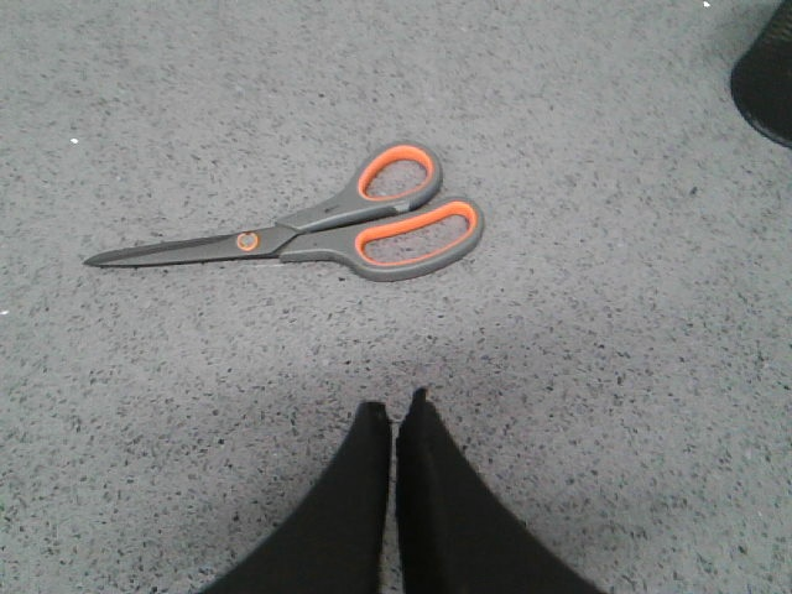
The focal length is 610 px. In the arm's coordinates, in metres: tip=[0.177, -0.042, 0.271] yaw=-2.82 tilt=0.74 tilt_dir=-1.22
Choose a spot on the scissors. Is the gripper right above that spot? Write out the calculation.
Scissors: pixel (334, 229)
Where the gripper would land: (392, 487)
Offset right in the picture: about -0.032 m
Offset up in the picture: about 0.122 m
Picture right, in the arm's axes = (cos(yaw), sin(yaw)) = (cos(-2.82), sin(-2.82)) = (-0.949, -0.316)
Picture up, in the arm's axes = (-sin(yaw), cos(yaw)) = (0.316, -0.949)
Move = offset right * picture right + offset up * picture up = -0.032 * (-0.949, -0.316) + 0.122 * (0.316, -0.949) = (0.069, -0.106) m
Target = tip + move = (0.177, -0.042) + (0.069, -0.106) = (0.246, -0.148) m
Length of the move = sqrt(0.069^2 + (-0.106)^2) = 0.126 m
Lined up (within 0.02 m)? 0.126 >= 0.02, so no
